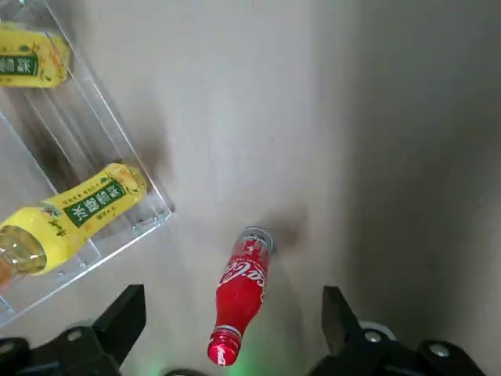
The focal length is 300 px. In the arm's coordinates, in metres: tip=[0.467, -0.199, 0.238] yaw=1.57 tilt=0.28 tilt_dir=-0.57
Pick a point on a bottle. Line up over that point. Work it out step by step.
Bottle: pixel (240, 287)
Where the gripper would land: (278, 164)
Gap right in the picture ≈ -0.027 m
Gap up in the picture ≈ -0.101 m
Picture right, in the arm's axes = (cos(yaw), sin(yaw)) = (cos(1.57), sin(1.57)) = (0.001, 1.000)
Picture up, in the arm's axes = (-sin(yaw), cos(yaw)) = (-1.000, 0.001)
Move = gap right × picture right + gap up × picture up = -0.027 × (0.001, 1.000) + (-0.101) × (-1.000, 0.001) = (0.101, -0.027) m
New position = tip + move = (0.467, -0.199) + (0.101, -0.027) = (0.568, -0.226) m
Distance to move = √(0.101² + (-0.027)²) = 0.105 m
Lined up before the move (within 0.02 m)? 0.105 ≥ 0.02, so no
